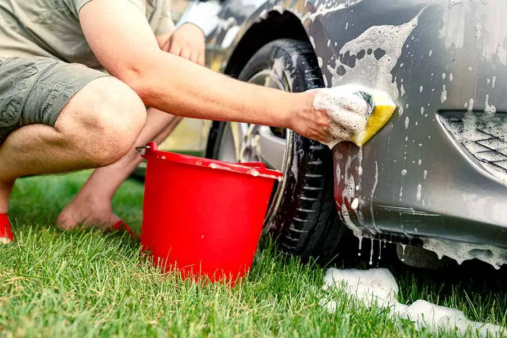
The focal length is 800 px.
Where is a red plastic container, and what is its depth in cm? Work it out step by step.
Location: (204, 213)
Endpoints: (142, 155), (256, 249)
Apparent size = √((256 - 142)² + (249 - 155)²) = 148 px
Real size ≈ 33.2 cm
Distance from the camera = focal length · real size / apparent size = 800 · 33.2 / 148 = 179.5 cm
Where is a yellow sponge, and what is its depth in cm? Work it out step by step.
Location: (376, 114)
Endpoints: (362, 145), (383, 92)
Apparent size = √((383 - 362)² + (145 - 92)²) = 57 px
Real size ≈ 11.8 cm
Distance from the camera = focal length · real size / apparent size = 800 · 11.8 / 57 = 165.6 cm
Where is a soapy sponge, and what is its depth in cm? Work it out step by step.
Location: (354, 112)
Endpoints: (314, 107), (390, 116)
Apparent size = √((390 - 314)² + (116 - 107)²) = 77 px
Real size ≈ 16.4 cm
Distance from the camera = focal length · real size / apparent size = 800 · 16.4 / 77 = 170.4 cm
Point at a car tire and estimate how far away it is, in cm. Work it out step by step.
Location: (304, 165)
Endpoints: (277, 40), (319, 262)
Apparent size = √((319 - 277)² + (262 - 40)²) = 226 px
Real size ≈ 54.3 cm
Distance from the camera = focal length · real size / apparent size = 800 · 54.3 / 226 = 192.2 cm
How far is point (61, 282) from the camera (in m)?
1.595
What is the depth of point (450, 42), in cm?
156.2
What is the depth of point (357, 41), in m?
1.726
